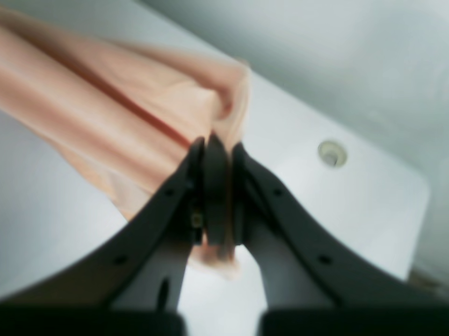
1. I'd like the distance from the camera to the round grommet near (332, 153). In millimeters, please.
Maybe 559 millimeters.
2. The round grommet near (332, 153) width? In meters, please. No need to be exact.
Close to 0.07 meters.
